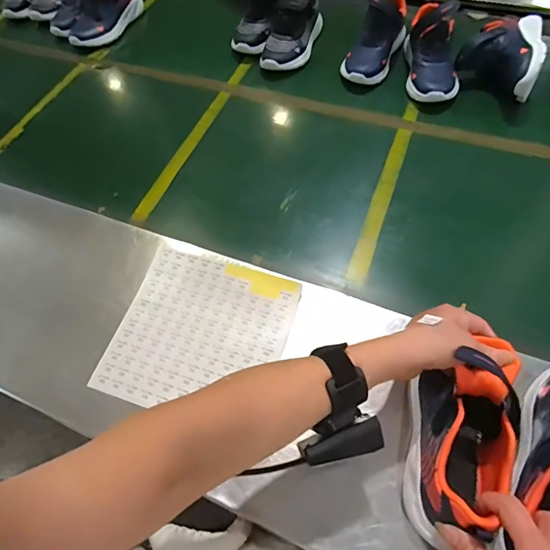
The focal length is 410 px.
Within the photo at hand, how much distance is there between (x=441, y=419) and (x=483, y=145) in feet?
1.625

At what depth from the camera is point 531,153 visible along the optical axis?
0.652m

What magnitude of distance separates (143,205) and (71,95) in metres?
0.358

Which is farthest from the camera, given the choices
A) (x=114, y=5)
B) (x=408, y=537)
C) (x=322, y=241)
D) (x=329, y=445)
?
(x=114, y=5)

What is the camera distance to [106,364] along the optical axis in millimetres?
496

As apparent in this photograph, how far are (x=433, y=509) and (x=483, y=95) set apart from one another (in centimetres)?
67.6

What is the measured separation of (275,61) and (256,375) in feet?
2.144

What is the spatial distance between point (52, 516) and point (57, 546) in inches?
0.54

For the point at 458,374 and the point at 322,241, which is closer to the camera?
the point at 458,374

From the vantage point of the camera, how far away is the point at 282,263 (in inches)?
22.99

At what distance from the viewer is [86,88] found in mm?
808

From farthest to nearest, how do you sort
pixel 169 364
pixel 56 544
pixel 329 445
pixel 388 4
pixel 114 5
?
pixel 114 5, pixel 388 4, pixel 169 364, pixel 329 445, pixel 56 544

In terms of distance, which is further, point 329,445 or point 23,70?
point 23,70

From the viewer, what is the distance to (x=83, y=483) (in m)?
0.222

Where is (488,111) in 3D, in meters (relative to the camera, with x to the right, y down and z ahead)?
(0.377, -0.291, 0.712)

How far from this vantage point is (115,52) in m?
0.889

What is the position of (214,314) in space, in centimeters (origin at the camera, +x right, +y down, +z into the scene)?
(-7.6, 4.9, 51.9)

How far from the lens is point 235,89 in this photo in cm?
77.1

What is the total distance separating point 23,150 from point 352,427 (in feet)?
2.558

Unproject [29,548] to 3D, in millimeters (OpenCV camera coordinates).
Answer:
(-115, 128, 197)

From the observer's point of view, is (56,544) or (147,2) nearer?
(56,544)

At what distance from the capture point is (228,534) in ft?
1.387

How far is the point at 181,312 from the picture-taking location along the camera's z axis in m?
0.520
